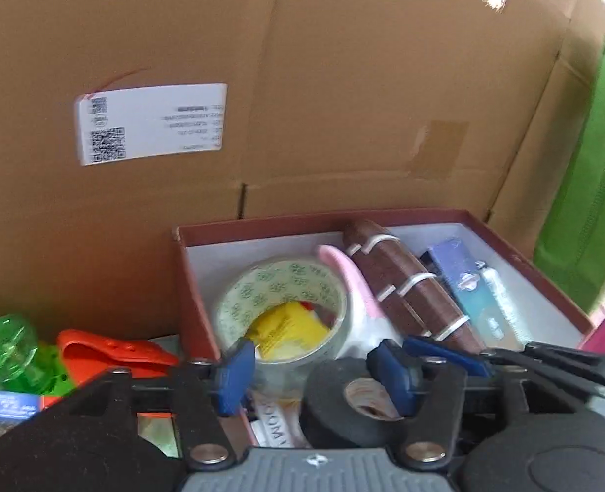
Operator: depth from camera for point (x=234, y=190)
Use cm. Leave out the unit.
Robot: 22.9
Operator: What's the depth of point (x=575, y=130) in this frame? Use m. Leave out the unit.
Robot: 0.399
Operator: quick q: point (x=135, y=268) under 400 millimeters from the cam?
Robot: yep
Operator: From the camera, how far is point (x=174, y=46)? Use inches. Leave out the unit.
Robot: 6.1
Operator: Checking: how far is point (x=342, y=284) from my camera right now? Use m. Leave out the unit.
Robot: 0.225
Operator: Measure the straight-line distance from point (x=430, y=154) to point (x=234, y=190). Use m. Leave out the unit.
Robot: 0.175
